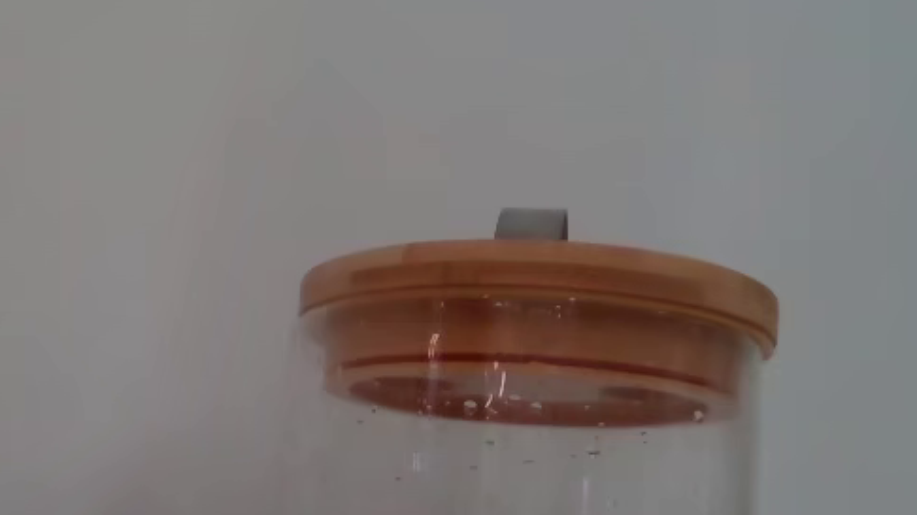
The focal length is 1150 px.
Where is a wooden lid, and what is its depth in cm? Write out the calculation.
Pixel: (582, 272)
Endpoints: (322, 265), (776, 310)
Apparent span = sqrt((776 - 322)^2 + (310 - 265)^2) = 456 px
Physical span ≈ 12.7 cm
Distance from the camera = focal length * physical span / apparent span = 1150 * 12.7 / 456 = 32.0 cm
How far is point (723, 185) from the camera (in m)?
0.497
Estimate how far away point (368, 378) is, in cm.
32.0
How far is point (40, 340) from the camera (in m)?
0.427
